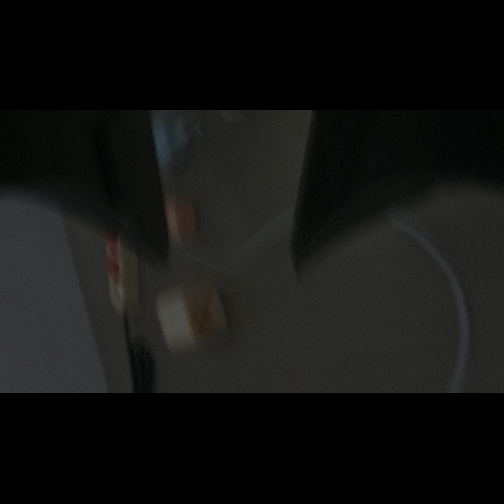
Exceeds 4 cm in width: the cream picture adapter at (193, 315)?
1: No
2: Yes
2
